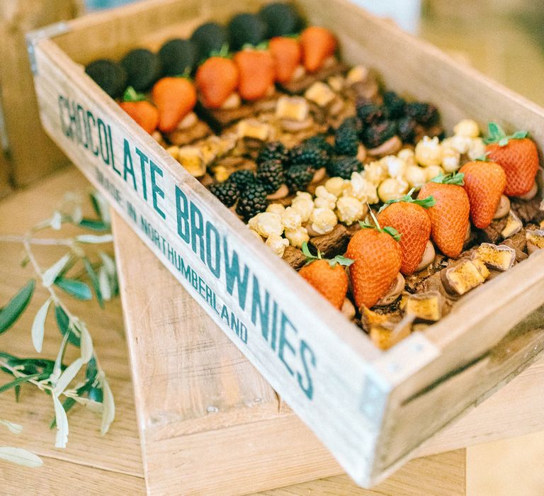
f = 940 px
Q1. What does the caramel popcorn near (266, 224) measure across?
A1. approx. 0.023 m

Q2. What does the red strawberry near (373, 263) measure across?
A2. approx. 0.034 m

Q3. hey which is further back, the crate side panel near (287, 327) or the strawberry green stem near (411, 200)
A3. the strawberry green stem

Q4. Say how far the strawberry green stem near (411, 200) is from the crate side panel near (287, 327).
A4. approx. 0.141 m

Q5. longest dimension the red strawberry near (373, 263)
A5. approx. 0.051 m

